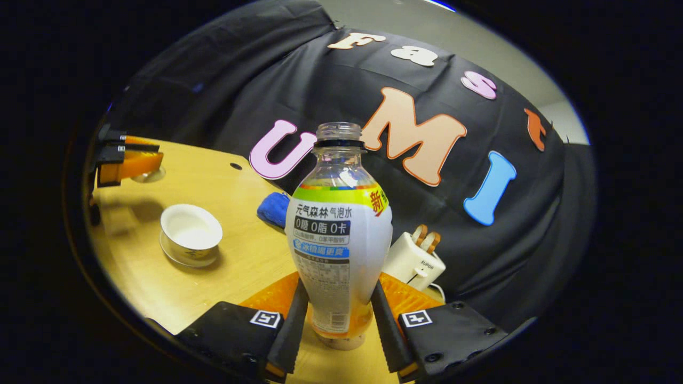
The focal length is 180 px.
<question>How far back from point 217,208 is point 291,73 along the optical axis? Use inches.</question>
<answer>Point 291,73 is farther by 17.1 in.</answer>
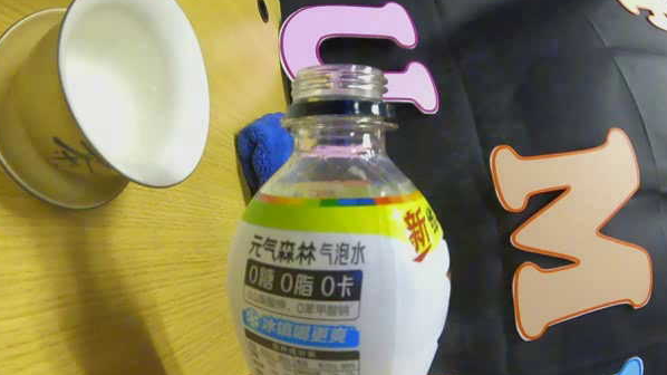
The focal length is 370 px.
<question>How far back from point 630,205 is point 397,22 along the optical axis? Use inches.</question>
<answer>Point 397,22 is farther by 6.7 in.</answer>
